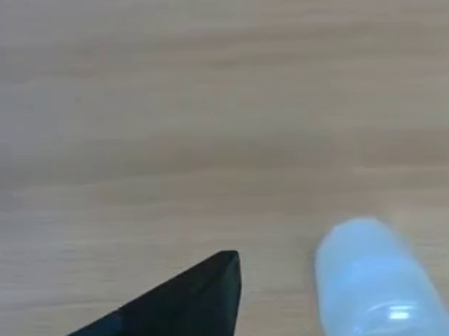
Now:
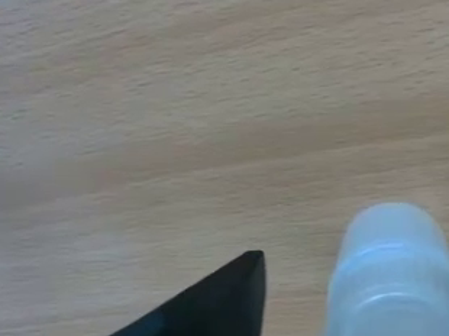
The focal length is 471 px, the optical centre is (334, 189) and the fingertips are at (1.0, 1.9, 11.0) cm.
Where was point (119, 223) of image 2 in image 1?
[96, 215]
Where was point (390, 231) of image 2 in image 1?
[372, 245]
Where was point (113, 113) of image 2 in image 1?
[105, 108]
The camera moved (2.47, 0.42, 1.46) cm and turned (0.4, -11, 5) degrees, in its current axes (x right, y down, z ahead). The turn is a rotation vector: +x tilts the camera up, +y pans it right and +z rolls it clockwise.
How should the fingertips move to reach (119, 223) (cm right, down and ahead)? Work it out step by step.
In image 1: (96, 215)
Lens distortion: small
Without the rotation = (96, 215) rotated by (-0.4, 11, -5) degrees = (203, 232)
Parallax in x = 203 - 119 = 84 px
Pixels from centre = 203 - 334 = -131 px
Depth = (focal length * move right - pixels from centre * move ahead) / parallax = (471 * 2.47 - (-131) * 1.46) / 84 = (1163.37 - (-191.26)) / 84 = 1354.63 / 84 = 16.1 cm
Right of the camera = (x - centre x) * depth / focal length = (119 - 334) * 16.1 / 471 = -7.3 cm
Down from the camera = (y - centre y) * depth / focal length = (223 - 189) * 16.1 / 471 = 1.2 cm
From the fingertips = (right, down, depth) - fingertips = (-7.3, 1.2, 16.1) - (1.0, 1.9, 11.0) = (-8.3, -0.7, 5.1) cm
Between the fingers? no
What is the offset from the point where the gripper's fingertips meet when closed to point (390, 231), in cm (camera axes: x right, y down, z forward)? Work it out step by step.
In image 1: (372, 245)
Lens distortion: small
Without the rotation = (372, 245) rotated by (-0.4, 11, -5) degrees = (471, 243)
Parallax in x = 471 - 390 = 81 px
Pixels from centre = 471 - 334 = 137 px
Depth = (focal length * move right - pixels from centre * move ahead) / parallax = (471 * 2.47 - 137 * 1.46) / 81 = (1163.37 - 200.02) / 81 = 963.35 / 81 = 11.9 cm
Right of the camera = (x - centre x) * depth / focal length = (390 - 334) * 11.9 / 471 = 1.4 cm
Down from the camera = (y - centre y) * depth / focal length = (231 - 189) * 11.9 / 471 = 1.1 cm
From the fingertips = (right, down, depth) - fingertips = (1.4, 1.1, 11.9) - (1.0, 1.9, 11.0) = (0.4, -0.8, 0.9) cm
Between the fingers? maybe
